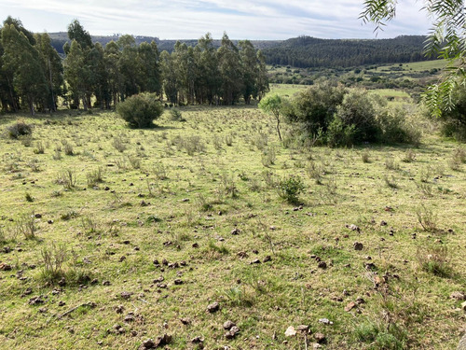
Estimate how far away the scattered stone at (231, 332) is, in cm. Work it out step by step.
Opposite edges: (226, 338), (239, 327)
True size ≈ 20.1 cm
Size in pixels = √((239 - 226)² + (338 - 327)²) = 17 px
Focal length ≈ 280 px
Distance from the camera = focal length · true size / size in pixels = 280 · 20.1 / 17 = 331.1 cm
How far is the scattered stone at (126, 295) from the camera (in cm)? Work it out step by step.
Opposite edges: (119, 294), (132, 294)
True size ≈ 18.1 cm
Size in pixels = 132 - 119 = 13 px
Distance from the camera = focal length · true size / size in pixels = 280 · 18.1 / 13 = 389.8 cm
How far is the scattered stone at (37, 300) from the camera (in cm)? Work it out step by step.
Opposite edges: (28, 302), (44, 300)
True size ≈ 21.7 cm
Size in pixels = √((44 - 28)² + (302 - 300)²) = 16 px
Distance from the camera = focal length · true size / size in pixels = 280 · 21.7 / 16 = 379.8 cm
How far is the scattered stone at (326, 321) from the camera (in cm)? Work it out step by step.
Opposite edges: (318, 319), (333, 323)
True size ≈ 18.7 cm
Size in pixels = √((333 - 318)² + (323 - 319)²) = 16 px
Distance from the camera = focal length · true size / size in pixels = 280 · 18.7 / 16 = 327.2 cm
